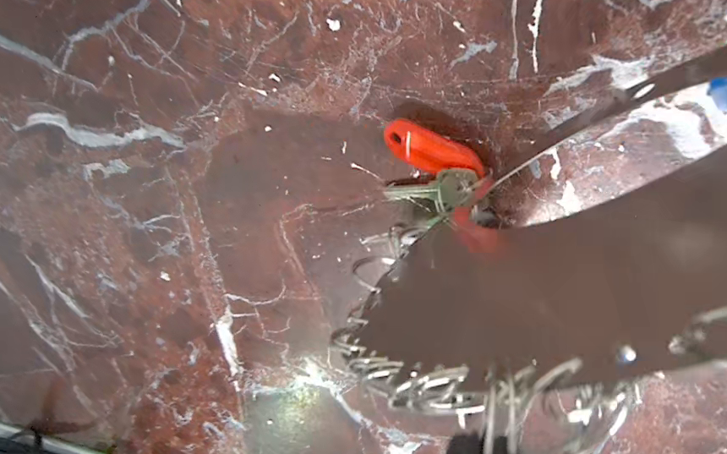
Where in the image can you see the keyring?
(606,273)

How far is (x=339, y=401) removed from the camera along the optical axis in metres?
0.347

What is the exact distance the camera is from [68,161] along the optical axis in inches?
14.74

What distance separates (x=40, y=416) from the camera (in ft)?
1.648

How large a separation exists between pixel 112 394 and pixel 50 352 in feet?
0.182

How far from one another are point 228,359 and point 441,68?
8.73 inches

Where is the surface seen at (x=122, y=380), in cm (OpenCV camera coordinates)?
(-15.2, 9.0, 43.6)

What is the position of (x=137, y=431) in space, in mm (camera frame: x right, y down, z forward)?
(-146, 125, 451)

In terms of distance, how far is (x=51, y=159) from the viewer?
381 mm

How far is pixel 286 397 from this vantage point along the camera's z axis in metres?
0.366

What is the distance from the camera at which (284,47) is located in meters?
0.271

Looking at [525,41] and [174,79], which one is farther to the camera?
[174,79]

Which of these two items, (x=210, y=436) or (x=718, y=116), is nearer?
(x=718, y=116)

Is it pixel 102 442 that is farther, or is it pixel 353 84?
pixel 102 442

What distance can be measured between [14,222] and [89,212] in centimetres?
7.1

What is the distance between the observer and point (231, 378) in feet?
1.254

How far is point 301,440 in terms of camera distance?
0.375 m

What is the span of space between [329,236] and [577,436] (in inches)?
5.98
